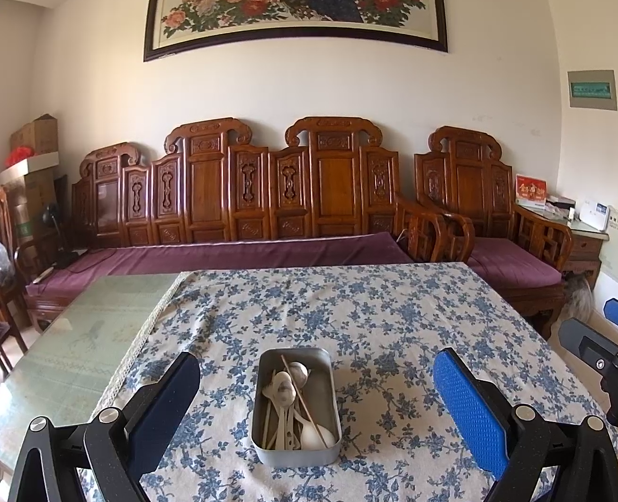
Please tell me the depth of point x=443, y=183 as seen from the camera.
Roughly 1.530 m
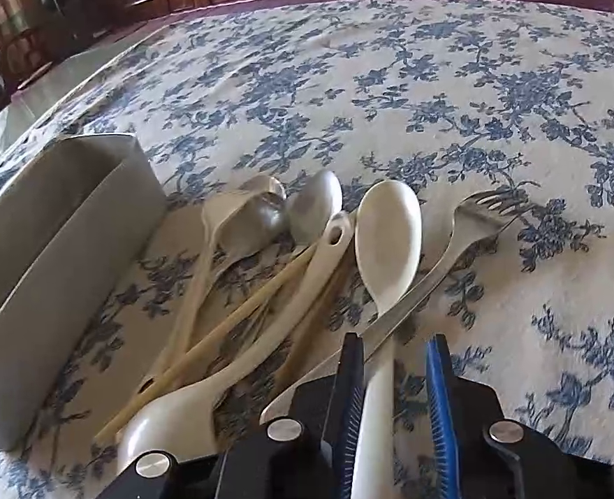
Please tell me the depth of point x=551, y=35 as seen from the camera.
Roughly 0.363 m
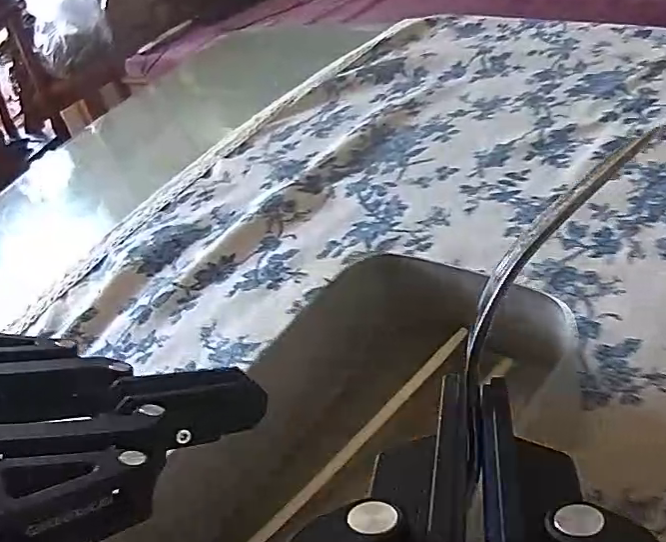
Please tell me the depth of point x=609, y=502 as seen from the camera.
Roughly 0.216 m
